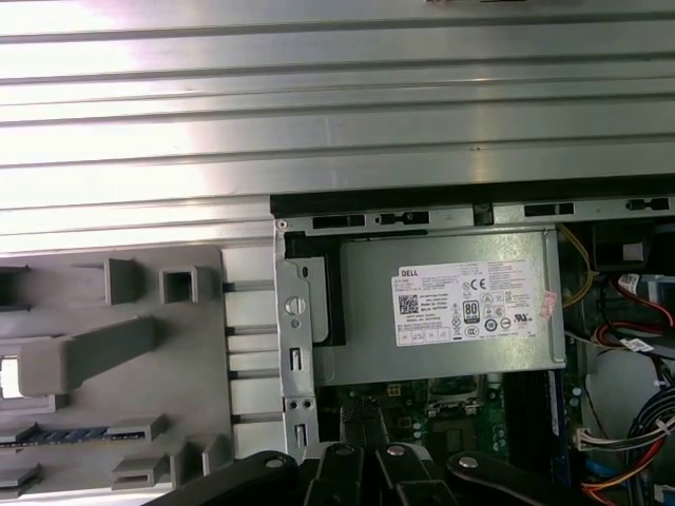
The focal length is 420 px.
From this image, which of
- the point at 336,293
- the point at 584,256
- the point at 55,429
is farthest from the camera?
the point at 55,429

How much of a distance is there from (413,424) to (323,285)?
0.211 meters

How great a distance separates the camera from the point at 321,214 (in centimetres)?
21.5

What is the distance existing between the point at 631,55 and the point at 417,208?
0.347 metres

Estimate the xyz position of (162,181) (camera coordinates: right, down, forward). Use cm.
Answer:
(-16.0, -7.0, 38.0)

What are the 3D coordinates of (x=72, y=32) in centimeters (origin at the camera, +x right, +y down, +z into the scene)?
(-24.6, -21.0, 38.2)

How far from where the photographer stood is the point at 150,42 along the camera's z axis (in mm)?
384

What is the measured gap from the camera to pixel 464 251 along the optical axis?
22.6cm

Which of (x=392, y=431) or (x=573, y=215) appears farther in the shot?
(x=392, y=431)

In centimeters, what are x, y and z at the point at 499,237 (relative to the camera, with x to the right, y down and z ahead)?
(8.8, -1.1, 22.7)

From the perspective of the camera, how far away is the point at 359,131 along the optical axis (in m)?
0.388

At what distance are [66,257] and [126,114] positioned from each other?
0.462 feet

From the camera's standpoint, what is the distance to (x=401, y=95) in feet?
1.280

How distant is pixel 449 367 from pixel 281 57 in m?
0.316

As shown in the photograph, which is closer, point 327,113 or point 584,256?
point 584,256

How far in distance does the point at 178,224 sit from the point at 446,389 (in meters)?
0.281

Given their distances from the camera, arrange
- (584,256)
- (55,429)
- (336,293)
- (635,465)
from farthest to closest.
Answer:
(55,429), (635,465), (584,256), (336,293)

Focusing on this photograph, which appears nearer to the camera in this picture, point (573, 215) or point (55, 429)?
point (573, 215)

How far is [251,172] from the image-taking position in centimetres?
38.3

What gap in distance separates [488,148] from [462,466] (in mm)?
348

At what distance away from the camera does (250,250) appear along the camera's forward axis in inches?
15.01

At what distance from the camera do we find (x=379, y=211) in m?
0.216

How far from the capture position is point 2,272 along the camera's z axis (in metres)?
0.348
